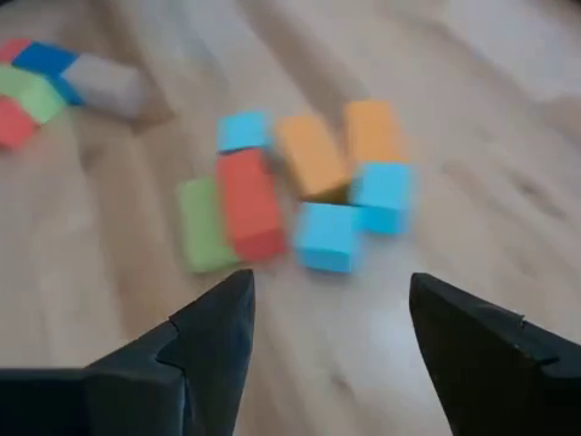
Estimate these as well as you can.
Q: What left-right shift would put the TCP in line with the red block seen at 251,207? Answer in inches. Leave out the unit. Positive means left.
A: 1.5
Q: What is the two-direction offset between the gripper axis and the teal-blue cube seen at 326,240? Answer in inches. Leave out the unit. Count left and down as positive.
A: -0.1, 1.0
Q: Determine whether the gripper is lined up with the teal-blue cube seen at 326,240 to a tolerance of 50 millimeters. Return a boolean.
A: True
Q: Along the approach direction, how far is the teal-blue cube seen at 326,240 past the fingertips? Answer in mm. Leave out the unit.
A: 93
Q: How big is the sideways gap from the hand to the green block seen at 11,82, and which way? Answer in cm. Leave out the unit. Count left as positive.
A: 24.7
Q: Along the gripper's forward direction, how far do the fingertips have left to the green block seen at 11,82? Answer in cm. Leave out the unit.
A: 24.1
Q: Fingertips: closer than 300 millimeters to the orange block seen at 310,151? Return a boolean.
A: True
